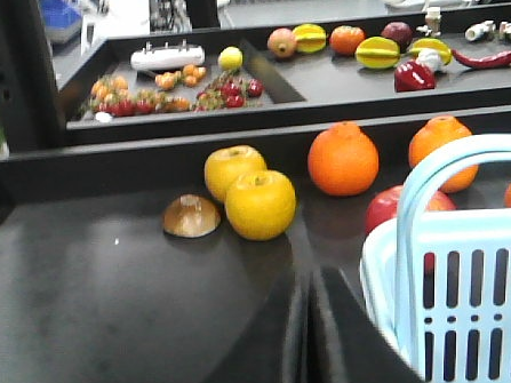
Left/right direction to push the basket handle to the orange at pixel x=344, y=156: left.
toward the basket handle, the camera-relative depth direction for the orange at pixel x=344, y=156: closer
